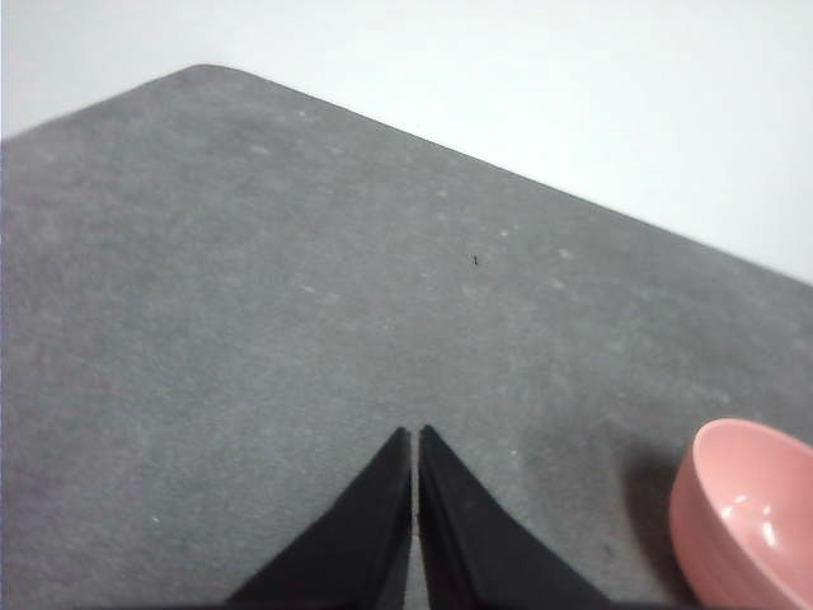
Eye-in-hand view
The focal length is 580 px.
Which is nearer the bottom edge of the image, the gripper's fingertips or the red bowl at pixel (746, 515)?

the red bowl at pixel (746, 515)

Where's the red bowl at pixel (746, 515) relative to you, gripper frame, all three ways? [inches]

right 6.9 inches; down 5.6 inches; forward 5.7 inches

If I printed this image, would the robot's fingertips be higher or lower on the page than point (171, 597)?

higher

